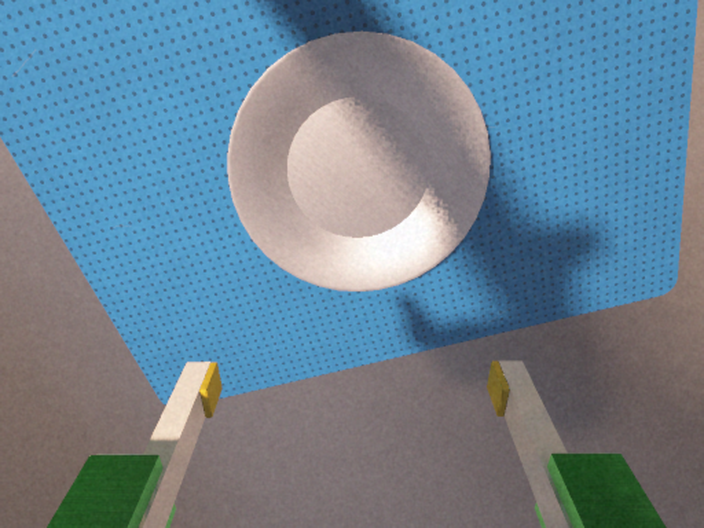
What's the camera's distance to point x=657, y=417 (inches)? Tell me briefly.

Depth: 20.5 inches.

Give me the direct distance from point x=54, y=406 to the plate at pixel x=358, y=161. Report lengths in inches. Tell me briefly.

Roughly 16.3 inches in a straight line.

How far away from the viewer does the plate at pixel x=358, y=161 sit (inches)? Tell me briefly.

Around 14.6 inches.

